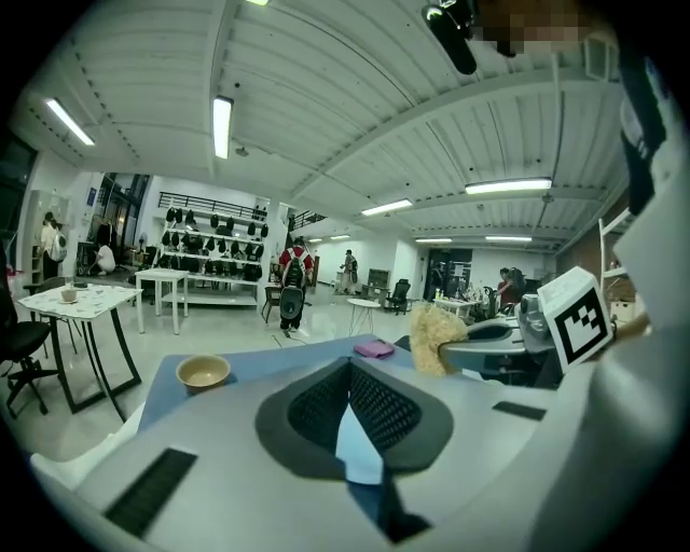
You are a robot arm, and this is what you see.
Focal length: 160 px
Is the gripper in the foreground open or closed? It's hard to be sure, but there is a visible gap between its two dark textured fingers.
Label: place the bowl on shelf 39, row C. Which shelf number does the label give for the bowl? Shelf 39
I want to know how far pixel <216, 348> is from the camera. Reply in plain English. Somewhere near 1.52m.
Give me the range from the camera to the point at <204, 373>. Reply in plain English. About 0.28m.
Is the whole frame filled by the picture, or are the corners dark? The corners are dark, as the wide-angle view is roughly circular.
Does the point at <433, 337> appear closer to the camera than pixel <419, 287> in this picture? Yes.
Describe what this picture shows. A fisheye view from a gripper looks over a blue-topped table with a bowl and a small purple item, in a large white room with several people, tables and shelves of dark items.
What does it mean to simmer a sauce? To cook it gently just below boiling
